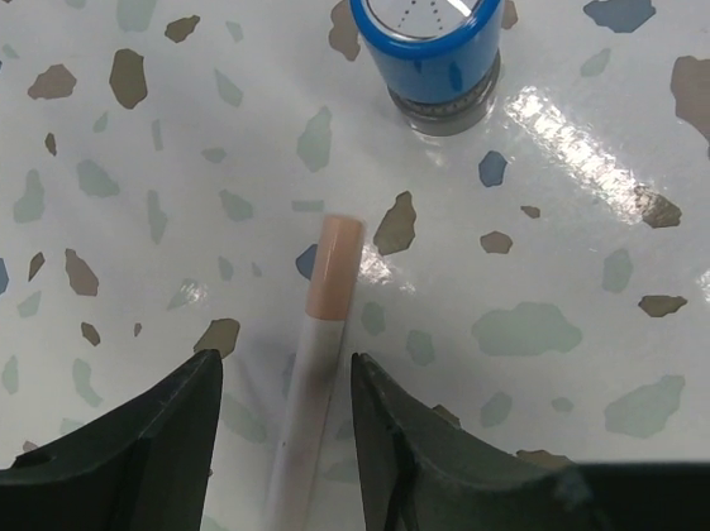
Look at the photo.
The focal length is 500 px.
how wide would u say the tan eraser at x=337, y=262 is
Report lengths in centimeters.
1.4 cm
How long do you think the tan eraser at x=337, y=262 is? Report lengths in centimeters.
3.2 cm
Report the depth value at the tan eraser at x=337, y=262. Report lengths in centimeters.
15.1 cm
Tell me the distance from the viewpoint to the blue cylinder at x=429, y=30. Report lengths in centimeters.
8.5 cm
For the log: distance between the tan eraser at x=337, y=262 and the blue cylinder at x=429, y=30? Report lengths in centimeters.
7.7 cm
